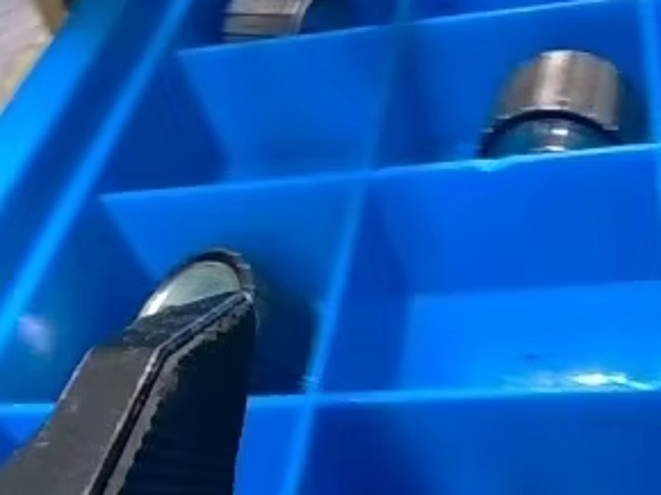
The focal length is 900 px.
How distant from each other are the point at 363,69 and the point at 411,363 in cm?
6.5

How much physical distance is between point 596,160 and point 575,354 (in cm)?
3.5

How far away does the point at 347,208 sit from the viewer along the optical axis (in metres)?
0.155

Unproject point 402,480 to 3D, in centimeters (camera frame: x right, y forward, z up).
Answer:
(1.1, 13.8, -3.6)

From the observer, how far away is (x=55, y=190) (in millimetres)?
170

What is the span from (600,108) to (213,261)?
76 millimetres

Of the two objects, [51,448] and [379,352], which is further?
[379,352]

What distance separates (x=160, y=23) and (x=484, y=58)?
0.240 ft

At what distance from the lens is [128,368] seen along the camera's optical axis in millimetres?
79

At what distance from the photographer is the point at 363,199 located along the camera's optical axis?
0.507 feet

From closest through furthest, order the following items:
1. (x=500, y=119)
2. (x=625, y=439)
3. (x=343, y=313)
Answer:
(x=625, y=439) < (x=343, y=313) < (x=500, y=119)

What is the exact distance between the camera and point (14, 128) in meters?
0.174

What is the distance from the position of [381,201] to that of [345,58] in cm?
4.5

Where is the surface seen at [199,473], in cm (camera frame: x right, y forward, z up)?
(-1.2, 8.3, -2.0)

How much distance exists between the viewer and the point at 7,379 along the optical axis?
0.146 m

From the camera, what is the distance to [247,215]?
0.165 meters

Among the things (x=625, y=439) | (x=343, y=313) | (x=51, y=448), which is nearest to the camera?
(x=51, y=448)

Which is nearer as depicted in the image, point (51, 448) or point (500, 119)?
point (51, 448)

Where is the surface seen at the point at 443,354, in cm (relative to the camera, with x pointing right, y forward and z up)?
(2.1, 16.3, -2.0)

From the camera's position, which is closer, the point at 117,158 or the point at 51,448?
the point at 51,448

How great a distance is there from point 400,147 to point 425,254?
27mm

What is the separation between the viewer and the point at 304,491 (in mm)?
123

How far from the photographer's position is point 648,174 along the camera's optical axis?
0.472ft
